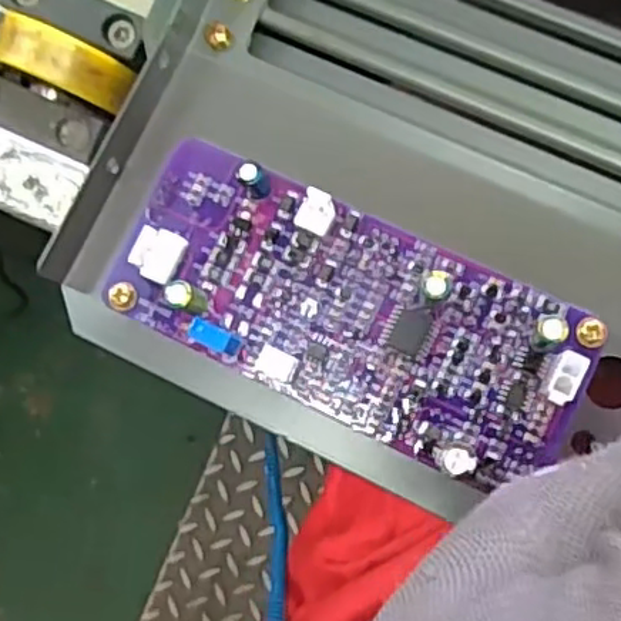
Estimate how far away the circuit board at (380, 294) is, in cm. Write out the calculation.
Endpoints: (139, 219), (571, 416)
Real span ≈ 11.0 cm
Span in the image = √((571 - 139)² + (416 - 219)²) = 475 px
Focal length ≈ 820 px
Distance = focal length × real span / span in the image = 820 × 11.0 / 475 = 19.0 cm
